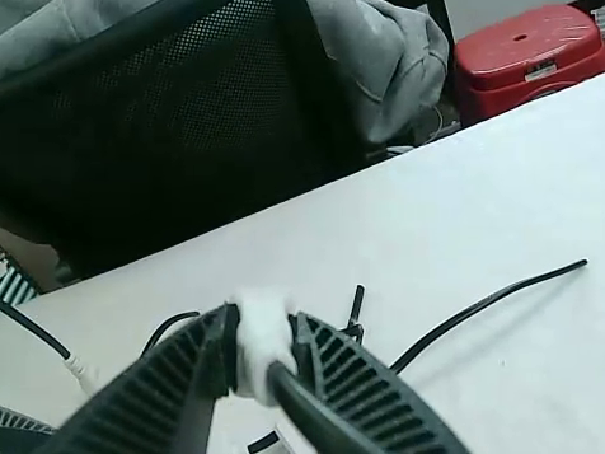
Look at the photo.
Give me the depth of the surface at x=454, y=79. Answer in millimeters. Close to 1043mm.
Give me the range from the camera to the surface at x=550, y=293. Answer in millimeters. Looks like 313mm.
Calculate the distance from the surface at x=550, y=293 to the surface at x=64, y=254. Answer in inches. roughly 21.7in
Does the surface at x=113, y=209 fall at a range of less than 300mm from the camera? no
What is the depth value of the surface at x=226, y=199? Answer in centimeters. Close to 62.6cm.
